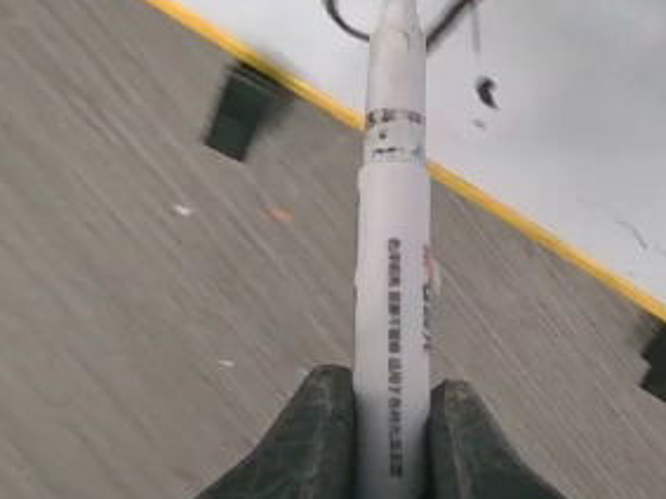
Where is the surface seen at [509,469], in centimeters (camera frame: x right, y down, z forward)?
(1.8, 2.2, 10.2)

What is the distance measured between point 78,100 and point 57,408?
0.10 meters

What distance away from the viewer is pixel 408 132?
138mm

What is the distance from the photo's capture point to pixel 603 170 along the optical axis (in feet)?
0.74

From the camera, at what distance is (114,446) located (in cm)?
33.1

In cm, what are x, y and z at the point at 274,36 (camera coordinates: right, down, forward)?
(-1.4, -5.1, 25.0)

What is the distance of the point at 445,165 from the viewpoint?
25.9 centimetres

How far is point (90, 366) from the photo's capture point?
12.74 inches

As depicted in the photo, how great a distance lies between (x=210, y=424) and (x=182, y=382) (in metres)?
0.02

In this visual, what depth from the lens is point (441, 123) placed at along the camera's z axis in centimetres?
24.5

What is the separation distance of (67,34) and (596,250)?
15.9cm

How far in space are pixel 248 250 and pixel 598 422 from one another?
119mm

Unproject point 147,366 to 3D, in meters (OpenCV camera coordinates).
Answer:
(-0.057, 0.036, 0.321)

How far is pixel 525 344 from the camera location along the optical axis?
0.30 meters

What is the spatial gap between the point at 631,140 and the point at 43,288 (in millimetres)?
188

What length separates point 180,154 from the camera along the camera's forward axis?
0.30 m

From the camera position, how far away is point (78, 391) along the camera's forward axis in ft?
1.07
